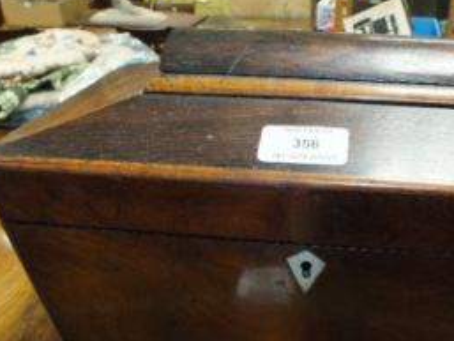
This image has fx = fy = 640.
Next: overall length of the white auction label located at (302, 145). 38 mm.
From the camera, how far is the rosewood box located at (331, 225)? 277 mm.
